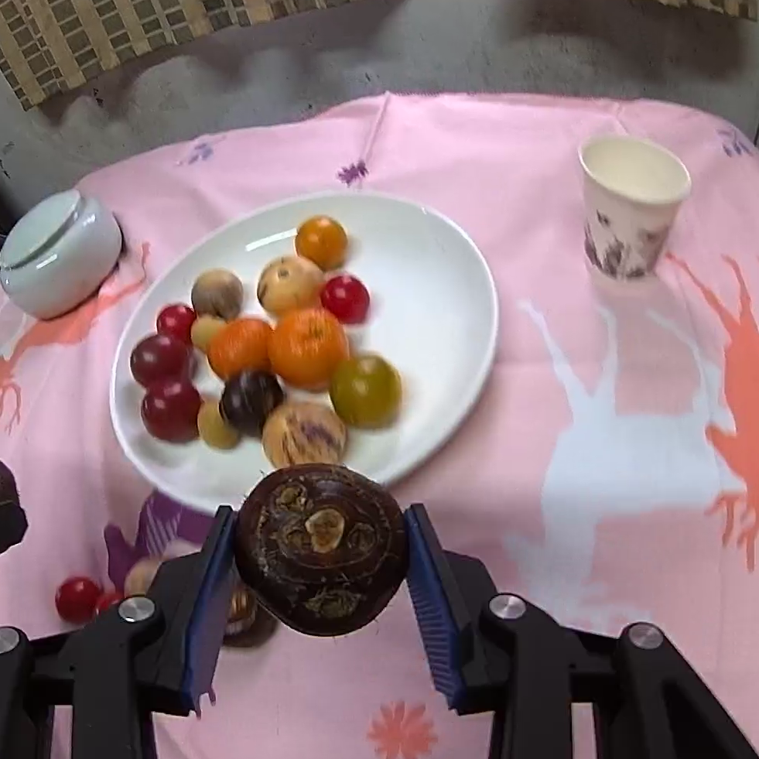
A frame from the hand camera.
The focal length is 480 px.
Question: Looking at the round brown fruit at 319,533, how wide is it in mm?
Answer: 43 millimetres

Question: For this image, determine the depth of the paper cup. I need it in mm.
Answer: 238 millimetres

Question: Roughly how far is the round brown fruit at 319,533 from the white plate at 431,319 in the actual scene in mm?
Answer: 213 millimetres

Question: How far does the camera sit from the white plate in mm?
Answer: 292 millimetres

